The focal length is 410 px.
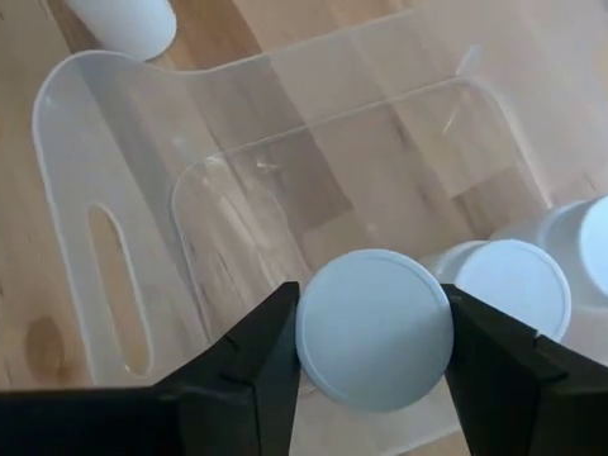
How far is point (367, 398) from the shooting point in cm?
8.6

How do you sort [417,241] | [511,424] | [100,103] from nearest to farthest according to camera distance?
[511,424], [417,241], [100,103]

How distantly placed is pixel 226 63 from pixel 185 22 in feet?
0.114

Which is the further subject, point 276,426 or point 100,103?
point 100,103

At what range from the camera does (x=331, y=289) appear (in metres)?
0.090

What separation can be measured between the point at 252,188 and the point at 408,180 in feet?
0.254

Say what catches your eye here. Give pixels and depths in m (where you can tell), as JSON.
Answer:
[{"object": "basket", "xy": [100, 253]}, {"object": "pill bottle", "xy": [375, 326], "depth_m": 0.088}]

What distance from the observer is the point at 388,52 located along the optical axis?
0.217m

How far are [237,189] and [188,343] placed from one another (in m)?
0.076

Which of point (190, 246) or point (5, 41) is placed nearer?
point (190, 246)

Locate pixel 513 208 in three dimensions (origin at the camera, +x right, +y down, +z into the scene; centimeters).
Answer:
(10.4, -1.0, 19.6)

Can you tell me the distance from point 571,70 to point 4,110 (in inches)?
11.78

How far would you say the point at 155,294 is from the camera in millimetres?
198

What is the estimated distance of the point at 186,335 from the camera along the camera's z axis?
7.62 inches

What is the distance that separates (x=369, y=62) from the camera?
0.216m

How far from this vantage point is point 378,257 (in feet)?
0.300

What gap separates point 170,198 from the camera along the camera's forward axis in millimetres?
207

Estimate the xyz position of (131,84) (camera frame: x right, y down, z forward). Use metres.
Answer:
(-0.090, -0.075, 0.221)
